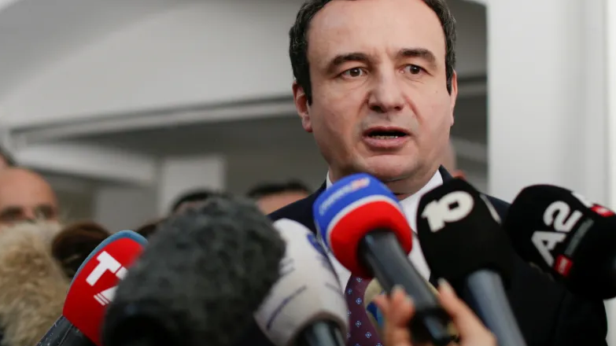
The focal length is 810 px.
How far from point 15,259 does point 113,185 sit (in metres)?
3.33

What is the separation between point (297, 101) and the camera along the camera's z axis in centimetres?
117

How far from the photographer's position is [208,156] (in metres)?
4.27

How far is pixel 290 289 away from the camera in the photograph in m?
0.70

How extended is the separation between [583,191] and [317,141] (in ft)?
2.55

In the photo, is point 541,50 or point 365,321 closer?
point 365,321

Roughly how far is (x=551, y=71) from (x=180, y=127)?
7.06 ft

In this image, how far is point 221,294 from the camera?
21.7 inches

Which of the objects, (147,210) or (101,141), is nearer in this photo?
(101,141)

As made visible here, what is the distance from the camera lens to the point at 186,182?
169 inches

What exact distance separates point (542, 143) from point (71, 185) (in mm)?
3587

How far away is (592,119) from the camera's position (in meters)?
1.63

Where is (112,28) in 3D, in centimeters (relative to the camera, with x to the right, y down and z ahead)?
(-74, -55, 309)

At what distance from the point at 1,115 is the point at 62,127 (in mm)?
249

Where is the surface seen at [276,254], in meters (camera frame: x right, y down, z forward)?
(-0.02, 0.06, 0.62)

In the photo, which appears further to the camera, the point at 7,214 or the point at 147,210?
the point at 147,210

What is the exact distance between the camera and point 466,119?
3.42 metres

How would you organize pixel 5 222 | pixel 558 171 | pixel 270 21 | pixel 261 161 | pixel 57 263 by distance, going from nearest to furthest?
pixel 57 263, pixel 558 171, pixel 5 222, pixel 270 21, pixel 261 161

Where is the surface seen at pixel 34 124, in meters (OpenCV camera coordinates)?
(-1.14, -0.20, 3.38)

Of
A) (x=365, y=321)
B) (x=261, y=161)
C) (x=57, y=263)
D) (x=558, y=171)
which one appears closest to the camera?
(x=365, y=321)

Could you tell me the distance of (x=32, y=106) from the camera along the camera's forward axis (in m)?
3.37

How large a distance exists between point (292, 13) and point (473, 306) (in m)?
2.19

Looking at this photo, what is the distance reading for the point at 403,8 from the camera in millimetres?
1033
